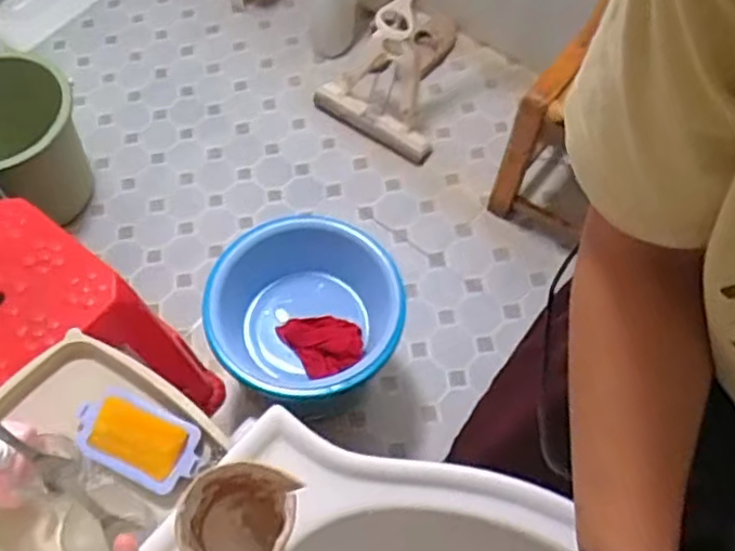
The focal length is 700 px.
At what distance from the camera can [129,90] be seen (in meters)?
1.701

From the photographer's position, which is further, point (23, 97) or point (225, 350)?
point (23, 97)

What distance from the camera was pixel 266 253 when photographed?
3.929 feet

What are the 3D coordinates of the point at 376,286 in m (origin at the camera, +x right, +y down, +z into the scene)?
(0.013, 0.019, 1.213)

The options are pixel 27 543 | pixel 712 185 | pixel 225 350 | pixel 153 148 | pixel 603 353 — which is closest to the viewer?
pixel 712 185

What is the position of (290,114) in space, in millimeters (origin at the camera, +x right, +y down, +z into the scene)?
(-190, -393, 1703)

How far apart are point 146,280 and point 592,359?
120.3 centimetres

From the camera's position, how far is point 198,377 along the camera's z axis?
4.272 feet

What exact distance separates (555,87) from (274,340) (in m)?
0.673

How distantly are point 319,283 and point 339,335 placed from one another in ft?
0.325

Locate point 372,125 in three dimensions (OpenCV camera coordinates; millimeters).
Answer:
(9, -354, 1666)

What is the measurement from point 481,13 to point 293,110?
1.563 feet

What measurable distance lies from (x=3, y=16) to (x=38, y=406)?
1.518 metres

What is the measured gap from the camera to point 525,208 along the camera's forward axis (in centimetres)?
150.9

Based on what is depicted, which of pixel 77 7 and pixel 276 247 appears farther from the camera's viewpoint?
pixel 77 7

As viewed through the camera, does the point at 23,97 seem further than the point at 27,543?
Yes

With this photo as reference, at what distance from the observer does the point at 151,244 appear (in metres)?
1.500

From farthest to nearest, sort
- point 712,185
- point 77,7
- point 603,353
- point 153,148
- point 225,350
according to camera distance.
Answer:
point 77,7 > point 153,148 > point 225,350 > point 603,353 > point 712,185

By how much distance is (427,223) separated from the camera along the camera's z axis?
157.8 centimetres

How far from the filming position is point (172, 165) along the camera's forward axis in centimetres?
159.9

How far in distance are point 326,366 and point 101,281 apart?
415 millimetres

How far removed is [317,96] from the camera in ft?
5.575

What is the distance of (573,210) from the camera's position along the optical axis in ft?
4.945
